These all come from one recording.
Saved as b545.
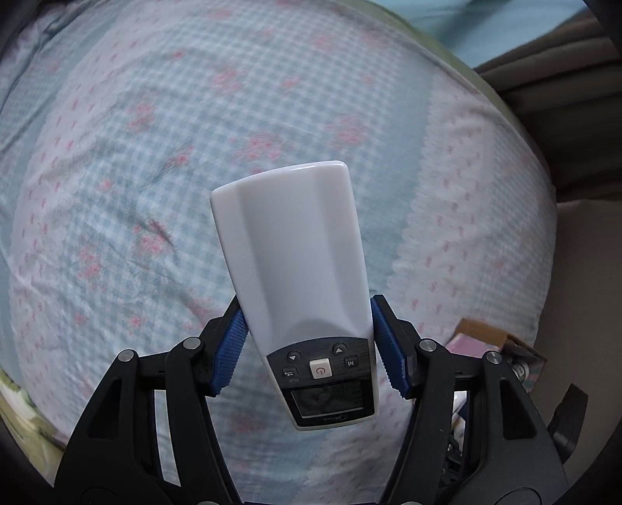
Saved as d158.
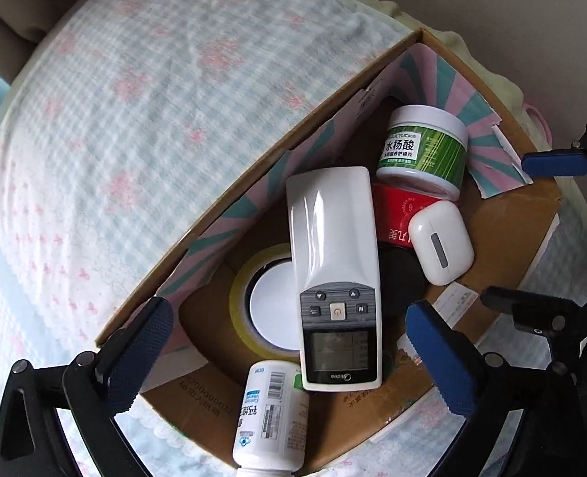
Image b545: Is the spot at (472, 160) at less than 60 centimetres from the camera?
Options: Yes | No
Yes
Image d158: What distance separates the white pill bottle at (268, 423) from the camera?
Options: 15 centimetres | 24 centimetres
15 centimetres
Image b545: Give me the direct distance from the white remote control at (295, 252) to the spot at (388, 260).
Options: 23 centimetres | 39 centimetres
23 centimetres
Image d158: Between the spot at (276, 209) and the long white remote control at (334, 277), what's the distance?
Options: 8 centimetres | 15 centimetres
8 centimetres
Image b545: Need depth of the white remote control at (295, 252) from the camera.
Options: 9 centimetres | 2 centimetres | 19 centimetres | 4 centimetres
9 centimetres
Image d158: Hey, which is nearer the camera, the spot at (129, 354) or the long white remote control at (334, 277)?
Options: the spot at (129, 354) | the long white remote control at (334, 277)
the spot at (129, 354)
